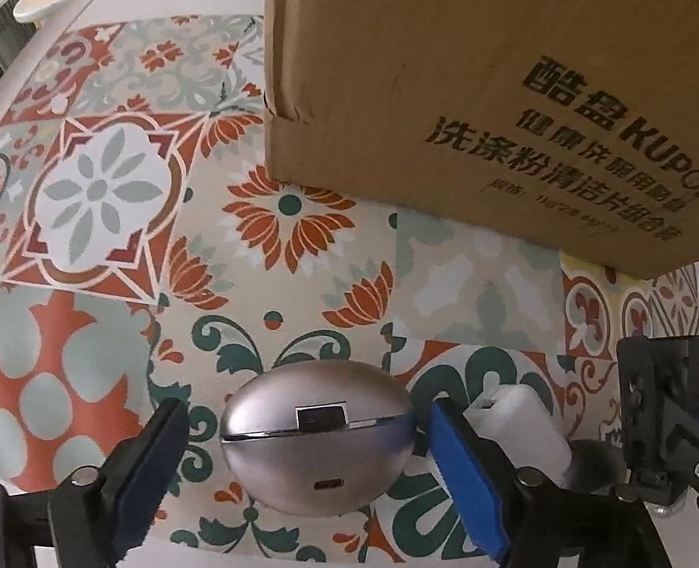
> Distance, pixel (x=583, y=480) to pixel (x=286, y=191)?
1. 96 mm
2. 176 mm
2.
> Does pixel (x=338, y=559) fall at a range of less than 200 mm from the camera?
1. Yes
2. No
1.
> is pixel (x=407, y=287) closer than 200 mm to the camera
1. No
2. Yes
2.
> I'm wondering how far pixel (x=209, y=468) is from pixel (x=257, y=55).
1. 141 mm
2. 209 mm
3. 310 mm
2.
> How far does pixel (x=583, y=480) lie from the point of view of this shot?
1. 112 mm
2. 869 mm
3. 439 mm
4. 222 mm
1.
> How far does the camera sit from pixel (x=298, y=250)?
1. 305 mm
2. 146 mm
2.
